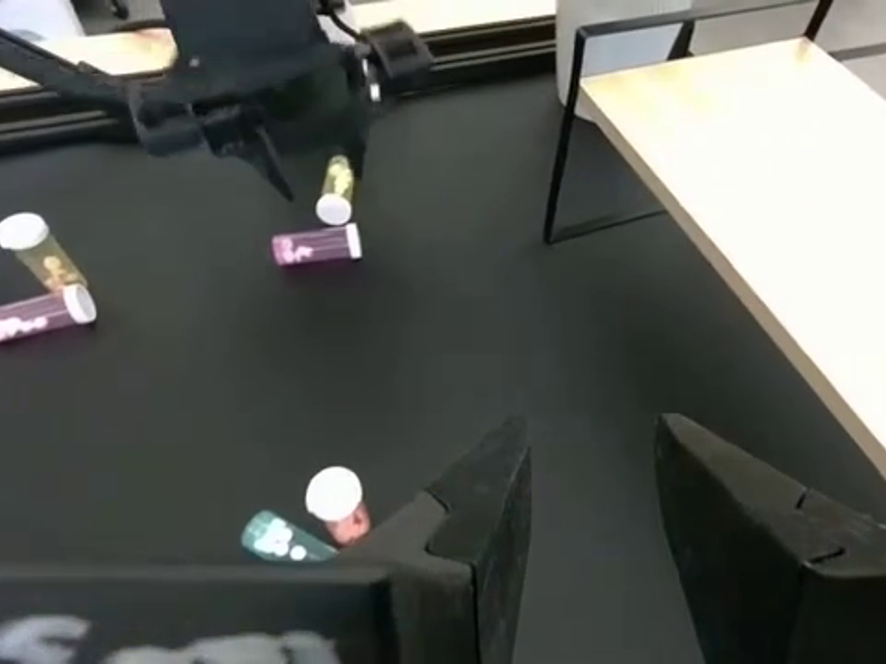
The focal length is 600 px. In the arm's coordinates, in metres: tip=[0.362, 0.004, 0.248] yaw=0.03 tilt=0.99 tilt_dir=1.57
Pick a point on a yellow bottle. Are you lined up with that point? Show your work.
Yellow bottle: pixel (24, 237)
Where the gripper would land if it went straight down: (526, 657)
Error right in the picture ≈ -0.333 m
Error up in the picture ≈ 0.227 m
Picture right, in the arm's axes = (cos(yaw), sin(yaw)) = (cos(0.03), sin(0.03)) = (1.000, 0.030)
Picture up, in the arm's axes = (-sin(yaw), cos(yaw)) = (-0.030, 1.000)
Move = error right · picture right + error up · picture up = -0.333 · (1.000, 0.030) + 0.227 · (-0.030, 1.000) = (-0.340, 0.217) m
Target = tip + move = (0.362, 0.004) + (-0.340, 0.217) = (0.022, 0.221) m
Distance to move = √((-0.340)² + 0.217²) = 0.403 m
Lined up (within 0.02 m)? 0.403 ≥ 0.02, so no
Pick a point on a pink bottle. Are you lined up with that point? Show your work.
Pink bottle: pixel (58, 310)
Where the gripper would land if it went straight down: (526, 657)
Error right in the picture ≈ -0.326 m
Error up in the picture ≈ 0.202 m
Picture right, in the arm's axes = (cos(yaw), sin(yaw)) = (cos(0.03), sin(0.03)) = (1.000, 0.030)
Picture up, in the arm's axes = (-sin(yaw), cos(yaw)) = (-0.030, 1.000)
Move = error right · picture right + error up · picture up = -0.326 · (1.000, 0.030) + 0.202 · (-0.030, 1.000) = (-0.332, 0.192) m
Target = tip + move = (0.362, 0.004) + (-0.332, 0.192) = (0.030, 0.196) m
Distance to move = √((-0.332)² + 0.192²) = 0.384 m
Lined up (within 0.02 m)? 0.384 ≥ 0.02, so no
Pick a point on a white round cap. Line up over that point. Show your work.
White round cap: pixel (336, 489)
Where the gripper would land if it went straight down: (526, 657)
Error right in the picture ≈ -0.101 m
Error up in the picture ≈ 0.066 m
Picture right, in the arm's axes = (cos(yaw), sin(yaw)) = (cos(0.03), sin(0.03)) = (1.000, 0.030)
Picture up, in the arm's axes = (-sin(yaw), cos(yaw)) = (-0.030, 1.000)
Move = error right · picture right + error up · picture up = -0.101 · (1.000, 0.030) + 0.066 · (-0.030, 1.000) = (-0.103, 0.063) m
Target = tip + move = (0.362, 0.004) + (-0.103, 0.063) = (0.259, 0.067) m
Distance to move = √((-0.103)² + 0.063²) = 0.121 m
Lined up to begin with (within 0.02 m)? 0.121 ≥ 0.02, so no
